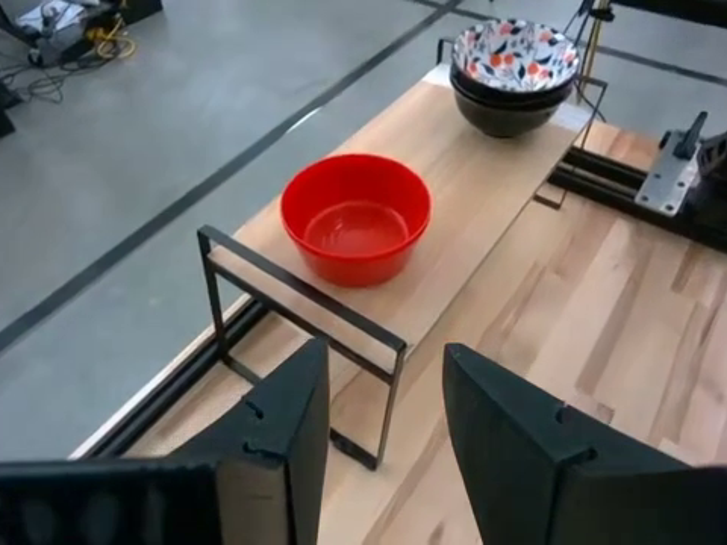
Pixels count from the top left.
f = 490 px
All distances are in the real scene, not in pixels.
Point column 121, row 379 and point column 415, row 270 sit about 130.9 cm from each other.
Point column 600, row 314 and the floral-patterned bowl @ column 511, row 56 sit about 29.6 cm from each other.
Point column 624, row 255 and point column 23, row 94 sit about 289.7 cm from each other.
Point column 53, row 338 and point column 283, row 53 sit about 185.3 cm from each other.
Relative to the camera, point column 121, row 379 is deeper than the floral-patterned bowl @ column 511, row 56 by 92.8 cm.
